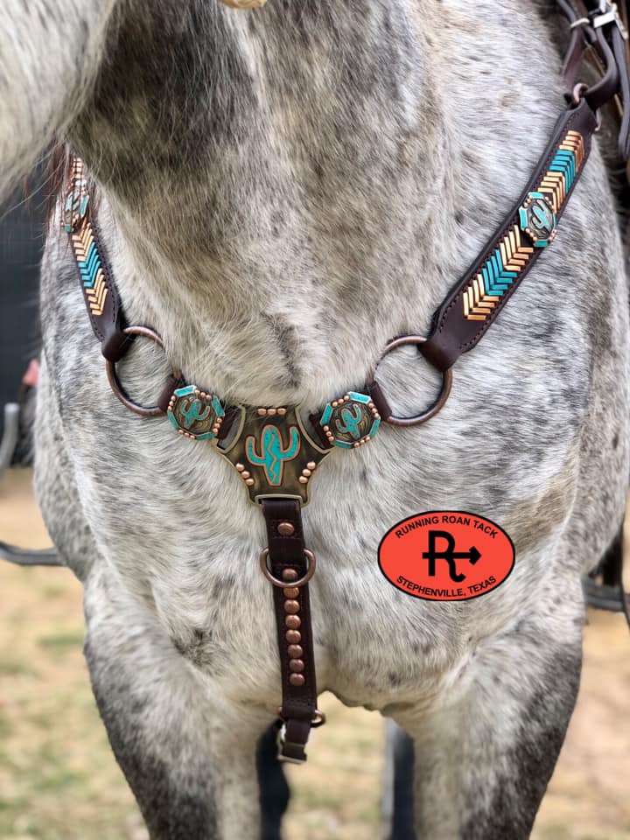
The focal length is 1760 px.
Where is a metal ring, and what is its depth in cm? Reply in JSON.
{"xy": [440, 395], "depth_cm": 131.4}
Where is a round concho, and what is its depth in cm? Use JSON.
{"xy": [350, 421], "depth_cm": 128.4}
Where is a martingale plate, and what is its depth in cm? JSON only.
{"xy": [273, 453], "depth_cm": 131.2}
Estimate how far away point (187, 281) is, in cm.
122.2
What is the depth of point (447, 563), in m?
1.377
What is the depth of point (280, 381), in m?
1.269
